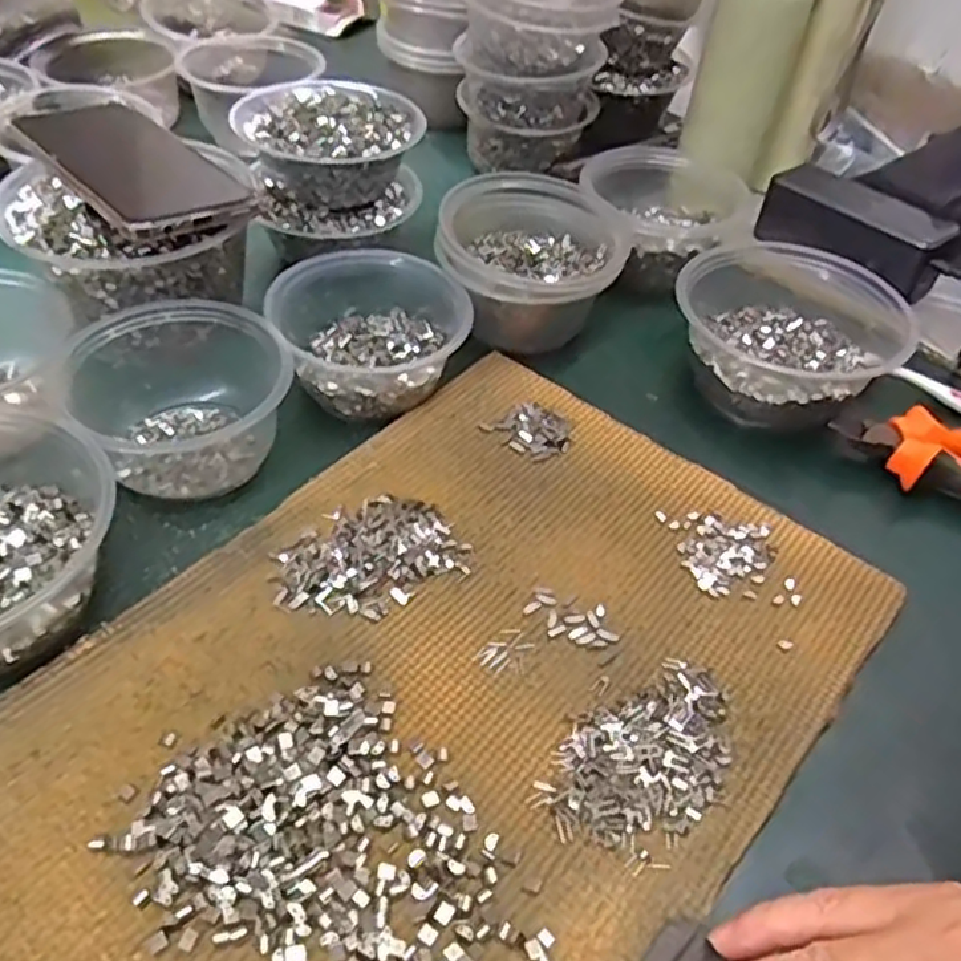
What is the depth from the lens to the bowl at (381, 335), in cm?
49.6
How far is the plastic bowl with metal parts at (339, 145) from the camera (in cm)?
56.1
